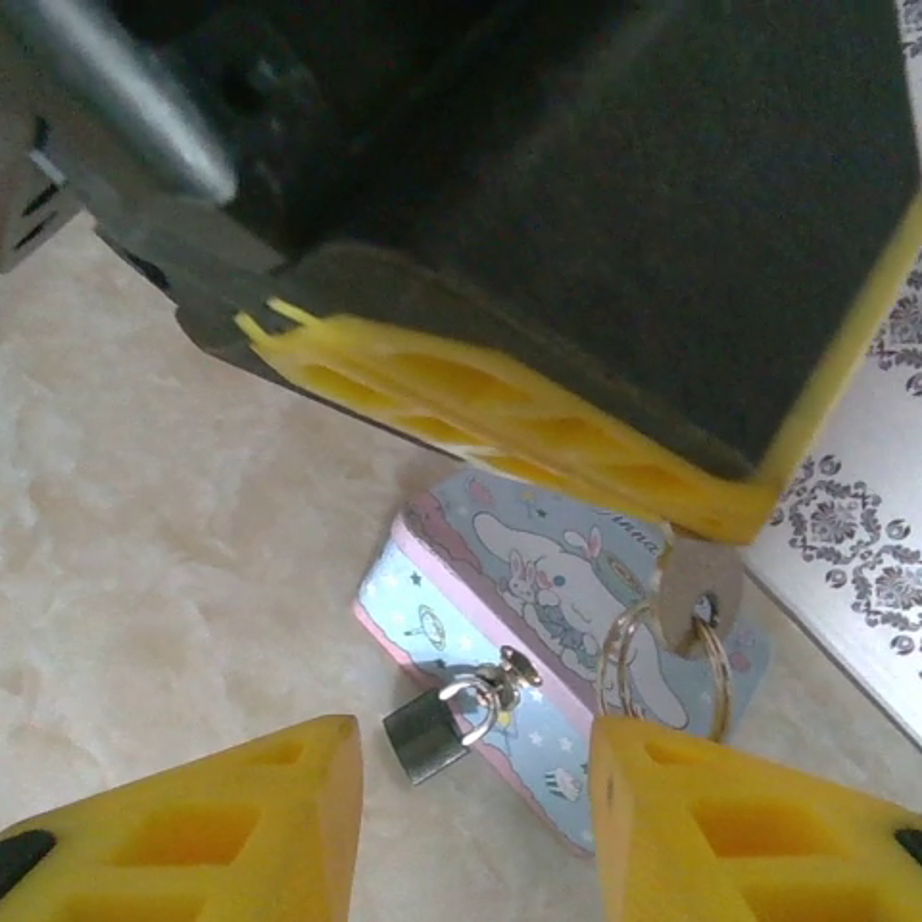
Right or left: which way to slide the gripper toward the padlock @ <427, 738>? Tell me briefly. Left for the padlock @ <427, 738>.
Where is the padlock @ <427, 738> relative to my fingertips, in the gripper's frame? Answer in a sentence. Go 2.0 centimeters to the left, 17.4 centimeters down and 17.4 centimeters forward.
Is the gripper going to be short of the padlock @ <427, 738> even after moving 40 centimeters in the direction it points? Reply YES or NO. NO
